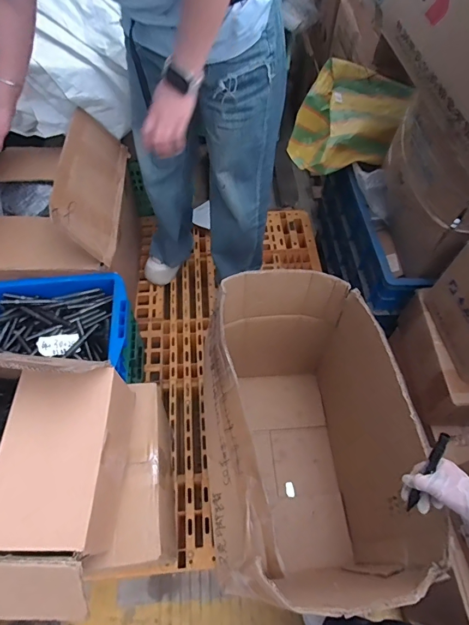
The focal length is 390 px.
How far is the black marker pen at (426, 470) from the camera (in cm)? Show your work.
Edges: (447, 433), (407, 510)
Actual size parallel to the image plane ≈ 12.4 cm
Apparent size = √((447 − 407)² + (510 − 433)²) = 87 px
Distance from the camera = focal length × actual size / apparent size = 390 × 12.4 / 87 = 55.6 cm
